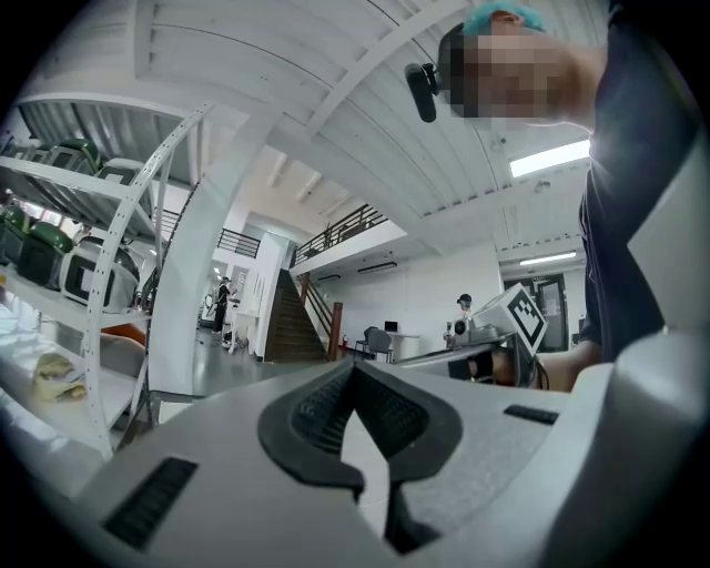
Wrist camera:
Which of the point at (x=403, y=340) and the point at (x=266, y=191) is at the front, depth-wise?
The point at (x=403, y=340).
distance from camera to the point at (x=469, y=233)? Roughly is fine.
~2.6 m.
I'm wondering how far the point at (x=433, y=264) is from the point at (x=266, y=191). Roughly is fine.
~6.2 m.
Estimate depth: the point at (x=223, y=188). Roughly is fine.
~0.8 m.
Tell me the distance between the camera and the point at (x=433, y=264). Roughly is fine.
~3.4 m.
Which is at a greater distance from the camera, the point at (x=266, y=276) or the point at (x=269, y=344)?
The point at (x=266, y=276).
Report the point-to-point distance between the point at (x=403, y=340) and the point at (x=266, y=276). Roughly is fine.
~3.0 m.
